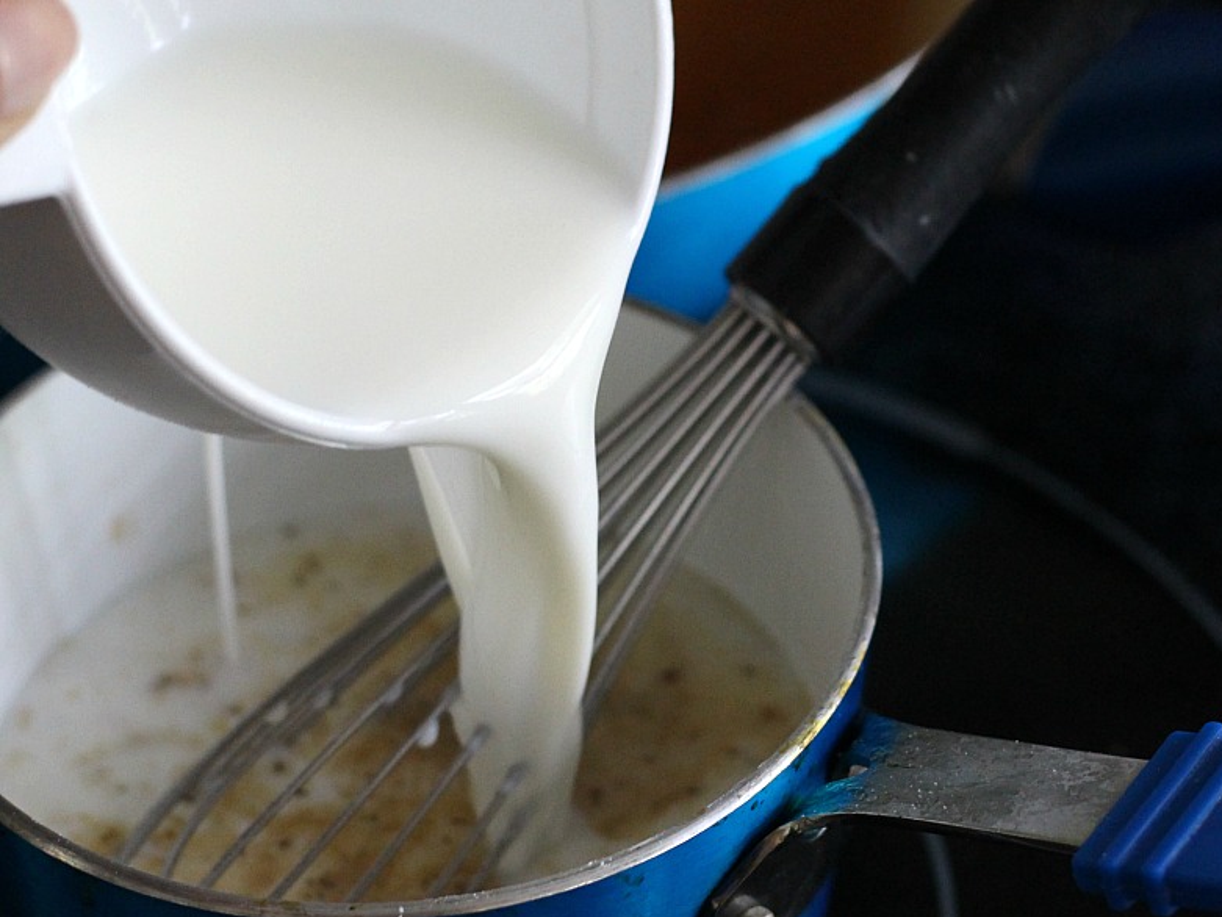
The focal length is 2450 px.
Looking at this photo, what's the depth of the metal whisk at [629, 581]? 420 mm.
